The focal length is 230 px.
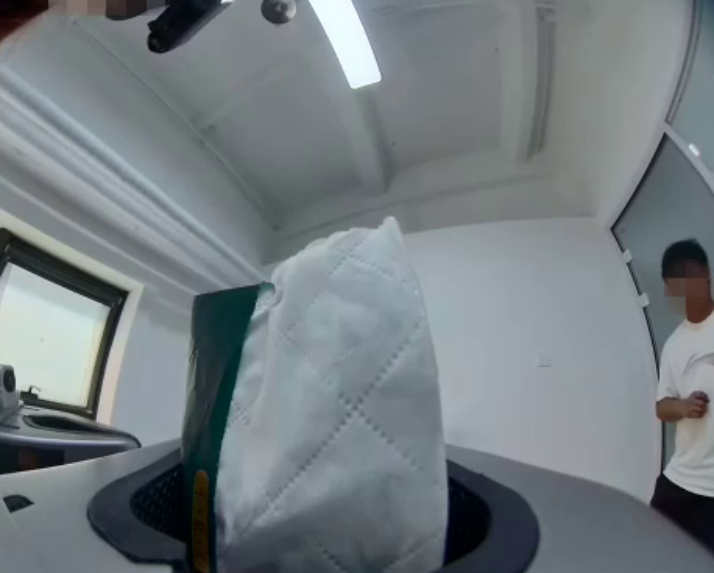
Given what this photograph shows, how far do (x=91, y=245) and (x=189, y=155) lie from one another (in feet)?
3.482

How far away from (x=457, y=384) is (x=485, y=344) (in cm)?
30.1

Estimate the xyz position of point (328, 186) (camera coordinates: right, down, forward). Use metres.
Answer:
(-0.273, -1.048, 2.405)

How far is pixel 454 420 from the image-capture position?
4.026ft

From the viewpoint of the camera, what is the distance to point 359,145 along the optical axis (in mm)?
1925

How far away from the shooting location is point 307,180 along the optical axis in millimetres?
2293

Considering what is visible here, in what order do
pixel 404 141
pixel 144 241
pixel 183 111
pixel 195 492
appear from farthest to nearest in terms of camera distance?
pixel 404 141
pixel 183 111
pixel 144 241
pixel 195 492

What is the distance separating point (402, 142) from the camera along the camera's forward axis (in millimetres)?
2148

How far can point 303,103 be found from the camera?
5.404 feet

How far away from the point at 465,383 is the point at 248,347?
1.515 m

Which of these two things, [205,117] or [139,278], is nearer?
[139,278]

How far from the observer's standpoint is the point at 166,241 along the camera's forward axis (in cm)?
101.4

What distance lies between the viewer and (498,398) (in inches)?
48.02

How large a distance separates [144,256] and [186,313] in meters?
0.461

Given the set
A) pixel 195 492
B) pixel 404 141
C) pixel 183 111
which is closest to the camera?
pixel 195 492

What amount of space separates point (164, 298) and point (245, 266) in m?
0.575

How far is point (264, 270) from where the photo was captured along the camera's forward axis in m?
2.145

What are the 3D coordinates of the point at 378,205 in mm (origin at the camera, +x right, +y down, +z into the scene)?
(216, -787, 2307)

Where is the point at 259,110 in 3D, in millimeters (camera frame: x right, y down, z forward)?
(-701, -1451, 1593)

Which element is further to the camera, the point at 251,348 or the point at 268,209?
the point at 268,209

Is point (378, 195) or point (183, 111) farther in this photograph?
point (378, 195)

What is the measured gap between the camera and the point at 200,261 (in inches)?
47.25

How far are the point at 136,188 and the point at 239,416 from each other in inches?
49.24
